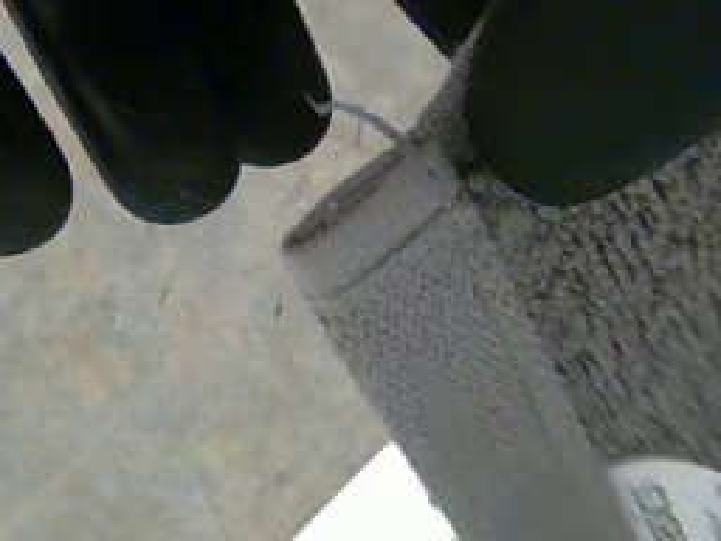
As far as I can tell, the surface at [381, 77] is 64.3 centimeters from the camera.
Relative to the camera, the surface at [159, 502] sits at a depth of 62.7 centimeters.
From where the picture was taken, the surface at [88, 497] is about 61.9 centimeters away.
The surface at [381, 77] and the surface at [330, 176] sit about 6.5 centimeters from each other.
Measured from the camera, the surface at [114, 370] is 61.9 centimeters away.
Looking through the camera, the surface at [69, 480] is about 61.6 centimeters away.
